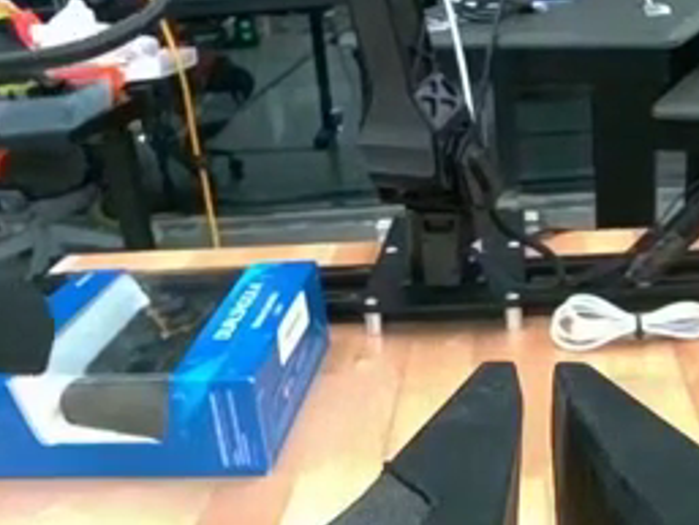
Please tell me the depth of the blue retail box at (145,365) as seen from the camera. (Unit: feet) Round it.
2 ft.

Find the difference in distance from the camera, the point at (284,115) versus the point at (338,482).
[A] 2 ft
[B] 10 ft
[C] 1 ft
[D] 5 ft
[B]

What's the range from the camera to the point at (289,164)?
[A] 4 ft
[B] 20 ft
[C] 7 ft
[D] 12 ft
[D]

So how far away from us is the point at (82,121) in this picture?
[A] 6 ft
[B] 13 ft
[A]

